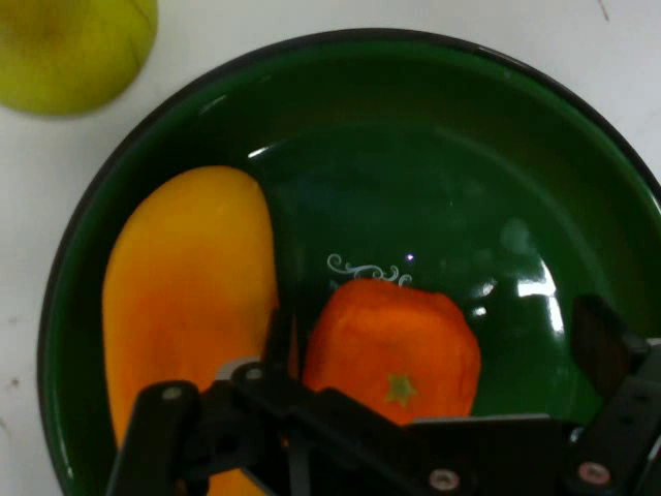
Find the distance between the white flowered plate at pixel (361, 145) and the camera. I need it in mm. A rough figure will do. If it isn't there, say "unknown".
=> unknown
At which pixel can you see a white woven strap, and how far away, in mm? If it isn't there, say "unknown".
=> unknown
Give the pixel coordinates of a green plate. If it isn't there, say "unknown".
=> (578, 135)
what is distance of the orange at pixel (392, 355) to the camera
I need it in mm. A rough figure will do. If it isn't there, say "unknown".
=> 183 millimetres
